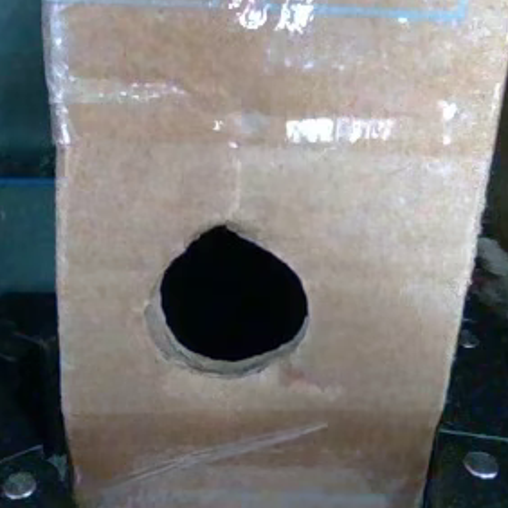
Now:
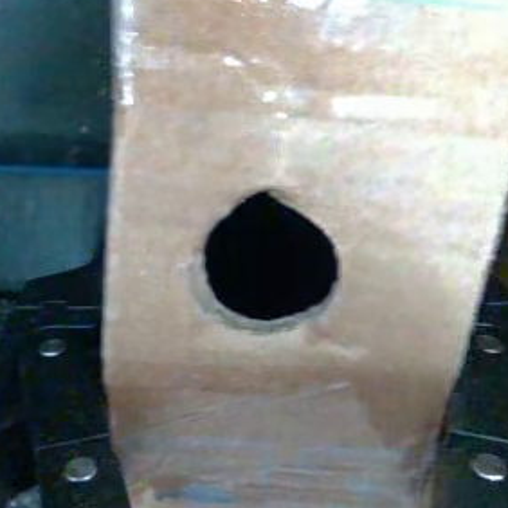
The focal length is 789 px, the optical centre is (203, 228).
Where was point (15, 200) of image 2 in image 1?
out of view
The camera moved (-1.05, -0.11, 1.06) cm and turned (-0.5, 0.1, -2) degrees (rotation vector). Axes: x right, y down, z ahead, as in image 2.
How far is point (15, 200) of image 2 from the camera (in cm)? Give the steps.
In image 1: out of view, so can't triangulate
Depth ≈ 22.9 cm
